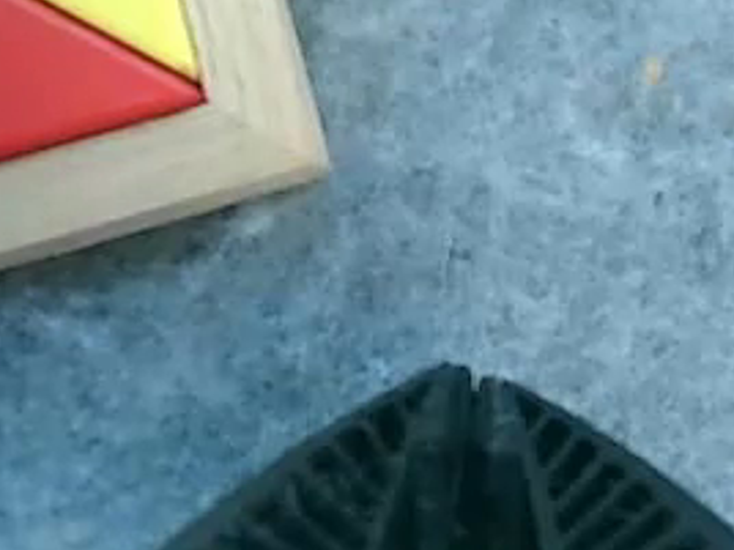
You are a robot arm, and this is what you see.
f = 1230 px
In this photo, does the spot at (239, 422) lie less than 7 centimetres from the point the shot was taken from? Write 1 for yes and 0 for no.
0
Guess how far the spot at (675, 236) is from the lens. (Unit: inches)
5.3 inches
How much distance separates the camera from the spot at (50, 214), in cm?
13.6 centimetres
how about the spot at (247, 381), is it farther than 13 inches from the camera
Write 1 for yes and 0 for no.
0
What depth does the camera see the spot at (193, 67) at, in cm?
13.5 centimetres
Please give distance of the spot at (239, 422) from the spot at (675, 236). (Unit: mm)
52 millimetres
